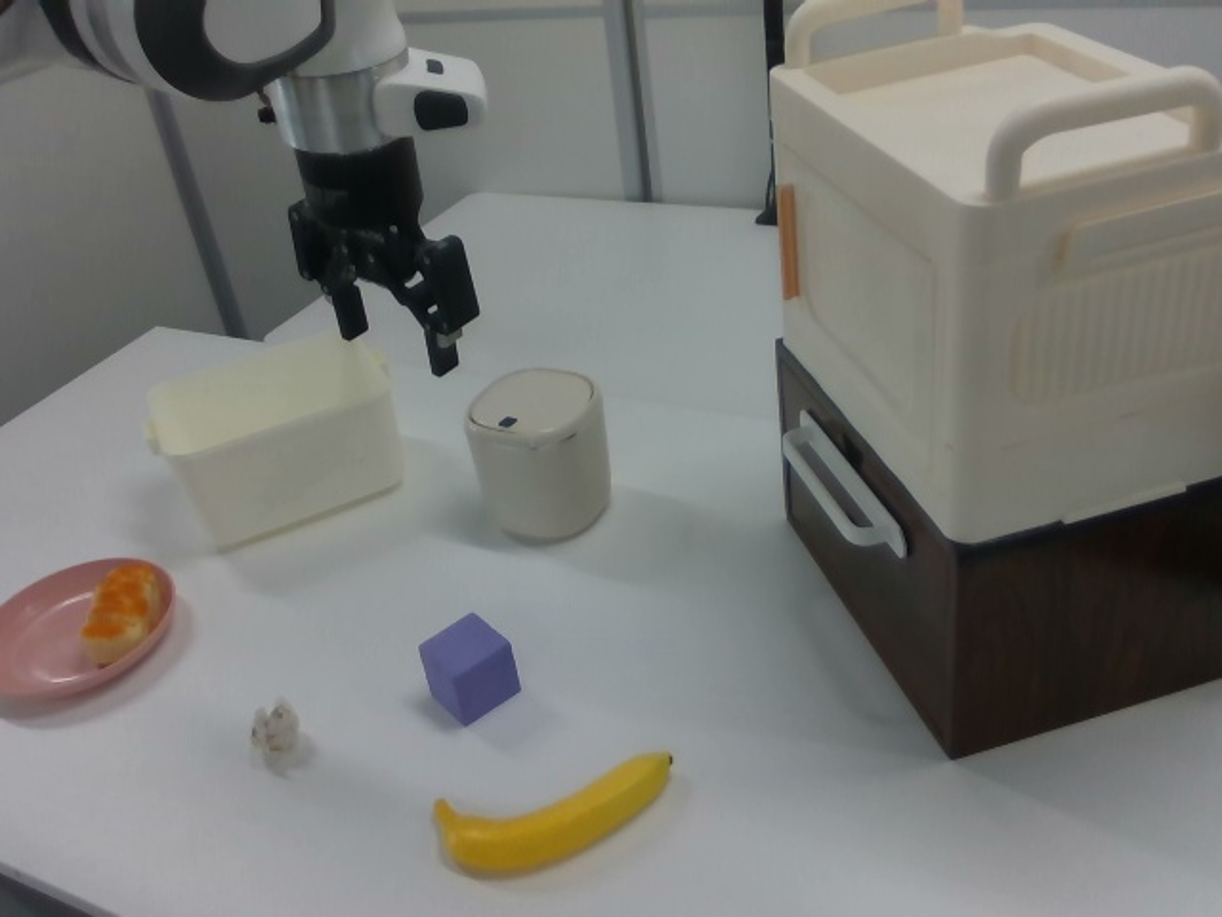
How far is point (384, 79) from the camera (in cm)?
68.9
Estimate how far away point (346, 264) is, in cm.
79.4
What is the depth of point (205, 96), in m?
0.614
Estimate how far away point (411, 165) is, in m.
0.742
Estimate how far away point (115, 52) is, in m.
0.607
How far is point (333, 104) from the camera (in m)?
0.683
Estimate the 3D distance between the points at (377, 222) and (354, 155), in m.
0.044
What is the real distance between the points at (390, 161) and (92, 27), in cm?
18.3
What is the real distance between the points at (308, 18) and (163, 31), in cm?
7.8
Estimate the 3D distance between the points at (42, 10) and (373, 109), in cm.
18.1
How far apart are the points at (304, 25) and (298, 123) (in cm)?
8.5
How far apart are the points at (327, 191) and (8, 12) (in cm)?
19.4
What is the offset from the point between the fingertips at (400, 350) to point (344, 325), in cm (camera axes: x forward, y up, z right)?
0.8, 1.9, -4.2
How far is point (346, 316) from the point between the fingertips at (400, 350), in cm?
4.8
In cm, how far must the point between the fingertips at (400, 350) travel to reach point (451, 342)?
6.1
